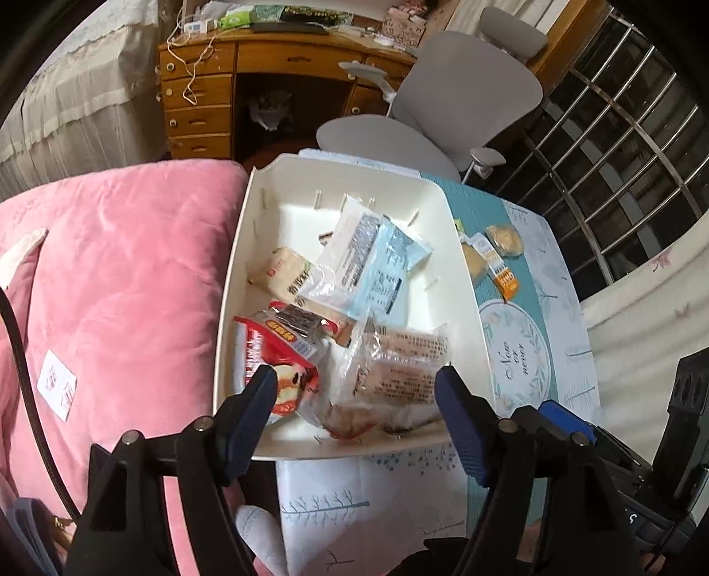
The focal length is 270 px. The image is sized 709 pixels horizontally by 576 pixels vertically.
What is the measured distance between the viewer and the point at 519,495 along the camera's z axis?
0.045 meters

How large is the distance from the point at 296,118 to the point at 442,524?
183.0cm

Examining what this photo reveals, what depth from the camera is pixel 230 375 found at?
197 mm

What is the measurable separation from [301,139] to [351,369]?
1568 millimetres

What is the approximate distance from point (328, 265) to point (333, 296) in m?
0.038

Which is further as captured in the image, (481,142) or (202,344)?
(481,142)

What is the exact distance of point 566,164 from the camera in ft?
2.045

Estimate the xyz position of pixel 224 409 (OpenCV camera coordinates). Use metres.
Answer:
(-0.044, 0.038, 0.082)

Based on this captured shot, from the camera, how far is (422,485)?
0.845 ft

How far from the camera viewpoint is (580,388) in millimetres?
393

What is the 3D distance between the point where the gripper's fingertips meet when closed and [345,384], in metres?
0.140

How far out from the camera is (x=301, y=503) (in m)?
0.220

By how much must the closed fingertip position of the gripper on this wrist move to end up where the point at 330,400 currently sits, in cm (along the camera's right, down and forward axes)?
(-2.2, 6.3, 12.5)

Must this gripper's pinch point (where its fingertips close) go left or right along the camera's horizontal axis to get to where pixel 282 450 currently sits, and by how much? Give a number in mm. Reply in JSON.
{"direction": "left", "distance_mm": 58}

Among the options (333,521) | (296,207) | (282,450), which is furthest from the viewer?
(296,207)

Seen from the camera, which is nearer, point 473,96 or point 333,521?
point 333,521

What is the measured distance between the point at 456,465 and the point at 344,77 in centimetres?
123.7

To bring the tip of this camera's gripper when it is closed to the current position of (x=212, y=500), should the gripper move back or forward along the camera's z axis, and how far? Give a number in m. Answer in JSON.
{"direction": "back", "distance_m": 0.084}

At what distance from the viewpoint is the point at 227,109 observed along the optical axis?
0.862 metres

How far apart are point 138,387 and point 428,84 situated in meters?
1.207

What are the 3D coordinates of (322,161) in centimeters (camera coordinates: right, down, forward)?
(-3.8, -17.2, 30.5)

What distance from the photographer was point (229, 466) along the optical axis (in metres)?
0.064

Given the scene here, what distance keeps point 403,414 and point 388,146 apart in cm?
87.6

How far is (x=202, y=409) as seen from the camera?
0.340 m

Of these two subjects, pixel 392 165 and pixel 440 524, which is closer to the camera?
pixel 440 524

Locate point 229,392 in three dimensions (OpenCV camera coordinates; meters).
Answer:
(-0.098, 0.073, 0.192)

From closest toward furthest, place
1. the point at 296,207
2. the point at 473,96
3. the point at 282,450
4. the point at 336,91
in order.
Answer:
the point at 282,450
the point at 296,207
the point at 473,96
the point at 336,91
